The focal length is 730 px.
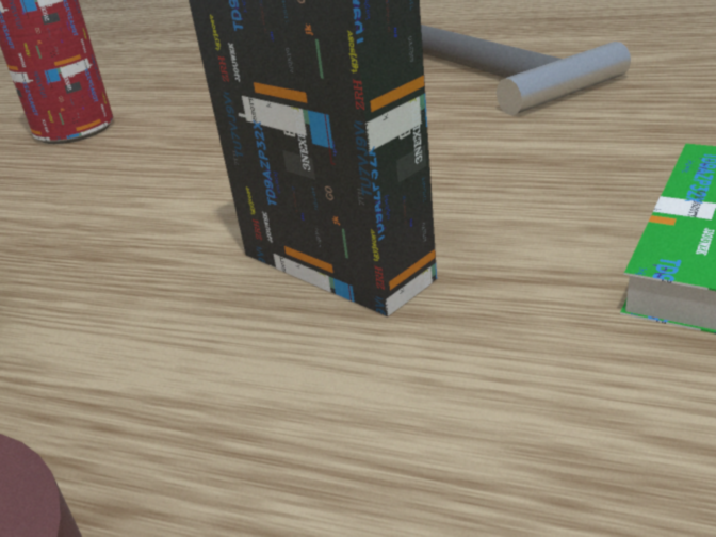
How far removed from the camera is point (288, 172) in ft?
1.090

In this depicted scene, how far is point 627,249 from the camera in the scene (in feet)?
1.176

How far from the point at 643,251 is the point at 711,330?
0.043m

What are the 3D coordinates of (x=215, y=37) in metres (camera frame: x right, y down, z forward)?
(-0.063, -0.103, 0.323)

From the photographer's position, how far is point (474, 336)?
1.030ft

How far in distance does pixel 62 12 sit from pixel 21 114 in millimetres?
159

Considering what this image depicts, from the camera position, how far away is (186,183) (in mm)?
487

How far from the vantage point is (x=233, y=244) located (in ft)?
1.337

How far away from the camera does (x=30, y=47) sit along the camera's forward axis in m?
0.538

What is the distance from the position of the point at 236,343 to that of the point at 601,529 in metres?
0.173

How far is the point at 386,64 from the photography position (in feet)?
0.923

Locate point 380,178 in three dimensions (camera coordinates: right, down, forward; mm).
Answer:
(9, -37, 299)

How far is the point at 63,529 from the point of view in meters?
0.191

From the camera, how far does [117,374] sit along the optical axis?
0.319 meters

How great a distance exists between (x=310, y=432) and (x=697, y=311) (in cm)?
16.5

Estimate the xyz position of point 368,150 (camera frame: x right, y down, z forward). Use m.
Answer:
(0.004, -0.047, 0.289)
